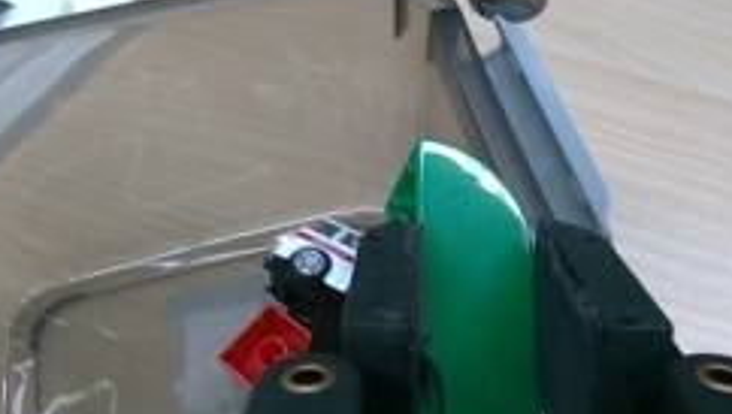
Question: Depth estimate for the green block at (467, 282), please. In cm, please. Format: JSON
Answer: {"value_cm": 11.0}

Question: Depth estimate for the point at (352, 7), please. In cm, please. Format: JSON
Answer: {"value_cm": 24.0}

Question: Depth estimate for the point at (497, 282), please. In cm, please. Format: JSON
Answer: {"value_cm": 10.9}

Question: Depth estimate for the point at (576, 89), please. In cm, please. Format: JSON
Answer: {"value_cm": 36.5}

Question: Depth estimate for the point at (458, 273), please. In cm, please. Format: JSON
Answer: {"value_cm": 11.0}

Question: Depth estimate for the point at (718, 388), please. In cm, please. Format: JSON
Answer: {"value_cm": 6.6}

